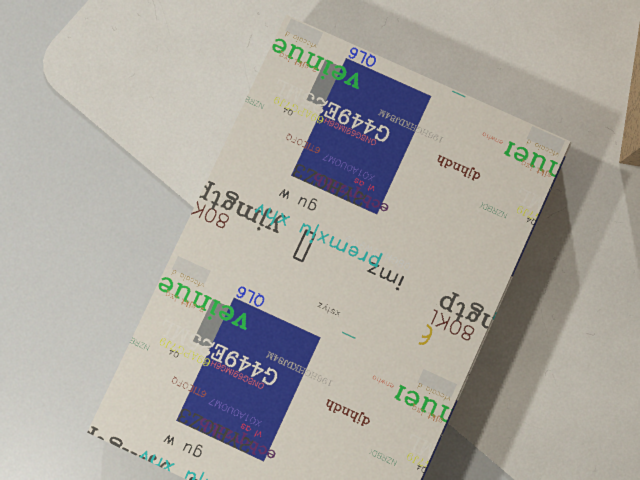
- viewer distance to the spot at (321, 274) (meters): 0.51
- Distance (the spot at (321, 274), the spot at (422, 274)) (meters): 0.04
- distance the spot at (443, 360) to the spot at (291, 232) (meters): 0.08
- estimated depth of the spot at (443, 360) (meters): 0.51
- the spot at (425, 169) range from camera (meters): 0.52
